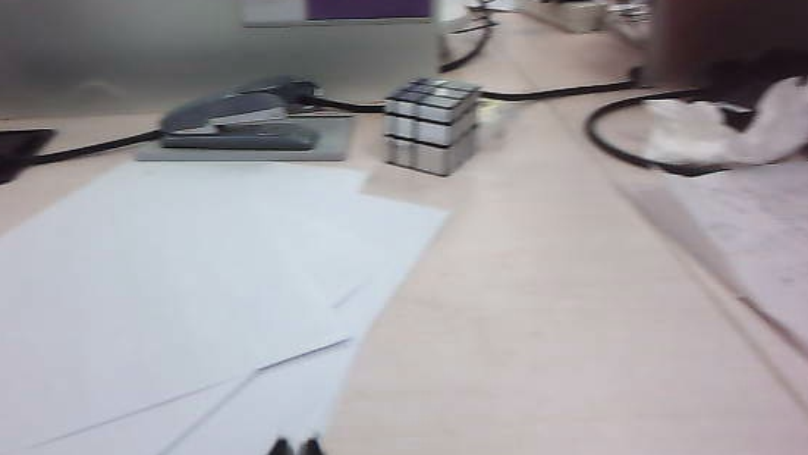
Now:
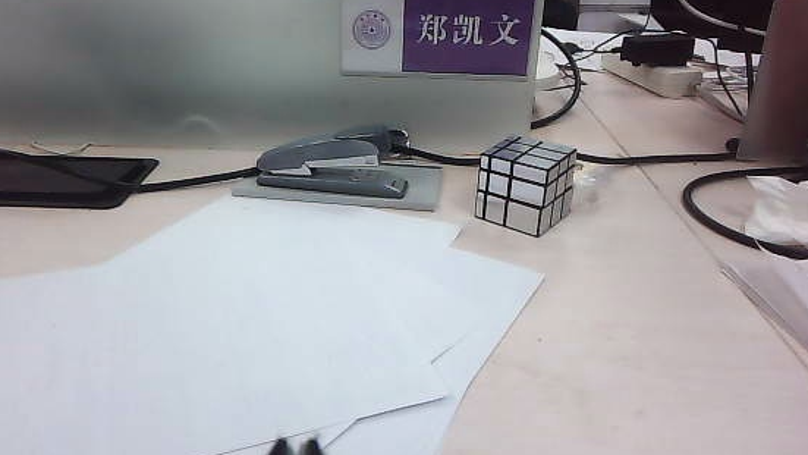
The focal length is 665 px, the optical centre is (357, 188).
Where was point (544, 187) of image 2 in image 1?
[449, 126]
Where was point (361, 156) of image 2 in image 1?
[266, 109]
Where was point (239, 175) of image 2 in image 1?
[141, 139]
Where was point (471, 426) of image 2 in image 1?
[372, 363]
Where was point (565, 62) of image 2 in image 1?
[477, 4]
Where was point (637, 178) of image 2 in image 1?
[542, 112]
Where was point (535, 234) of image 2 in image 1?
[443, 173]
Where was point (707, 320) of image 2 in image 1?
[603, 241]
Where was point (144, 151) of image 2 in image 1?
[42, 122]
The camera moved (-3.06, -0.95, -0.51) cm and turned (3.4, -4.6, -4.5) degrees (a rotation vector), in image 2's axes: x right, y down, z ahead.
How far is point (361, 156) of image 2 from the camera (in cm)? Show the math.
In image 1: (266, 109)
Lens distortion: small
Without the rotation = (266, 109) rotated by (-3.4, 4.6, 4.5) degrees = (325, 144)
Parallax in x = 325 - 361 = -36 px
Pixels from centre = 325 - 357 = -32 px
Depth = (focal length * move right - pixels from centre * move ahead) / parallax = (665 * (-3.06) - (-32) * (-0.51)) / (-36) = (-2034.9 - 16.32) / (-36) = -2051.22 / (-36) = 57.0 cm
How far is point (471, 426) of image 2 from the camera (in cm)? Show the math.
In image 1: (372, 363)
Lens distortion: small
Without the rotation = (372, 363) rotated by (-3.4, 4.6, 4.5) degrees = (411, 410)
Parallax in x = 411 - 471 = -60 px
Pixels from centre = 411 - 357 = 54 px
Depth = (focal length * move right - pixels from centre * move ahead) / parallax = (665 * (-3.06) - 54 * (-0.51)) / (-60) = (-2034.9 - (-27.54)) / (-60) = -2007.36 / (-60) = 33.5 cm
